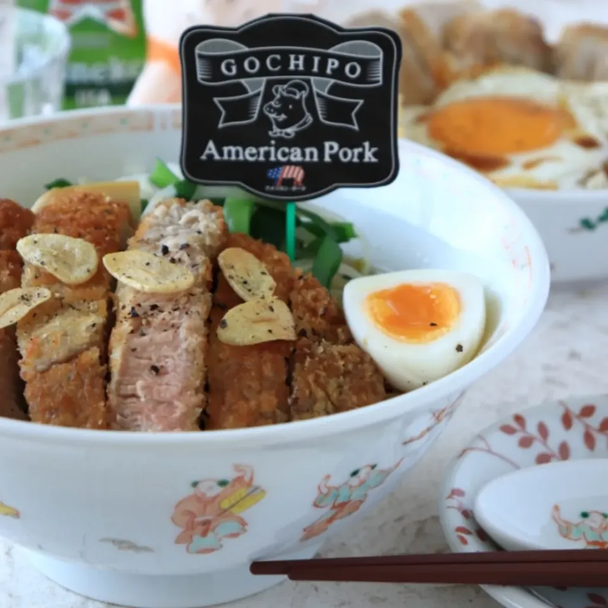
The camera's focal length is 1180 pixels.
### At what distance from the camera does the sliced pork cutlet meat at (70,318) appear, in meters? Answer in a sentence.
In camera coordinates, the sliced pork cutlet meat at (70,318) has a depth of 0.342 m.

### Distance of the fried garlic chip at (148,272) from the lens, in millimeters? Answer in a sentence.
The z-distance from the camera to the fried garlic chip at (148,272) is 349 mm.

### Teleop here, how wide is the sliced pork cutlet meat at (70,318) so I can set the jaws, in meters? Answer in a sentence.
In reality, the sliced pork cutlet meat at (70,318) is 0.024 m wide.

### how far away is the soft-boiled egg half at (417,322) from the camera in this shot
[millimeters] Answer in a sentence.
Measured from the camera, the soft-boiled egg half at (417,322) is 356 mm away.

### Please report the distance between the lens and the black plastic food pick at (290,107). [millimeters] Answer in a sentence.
From where the picture was taken, the black plastic food pick at (290,107) is about 368 mm away.

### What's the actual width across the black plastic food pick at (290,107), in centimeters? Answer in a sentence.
For the black plastic food pick at (290,107), the width is 6.7 cm.

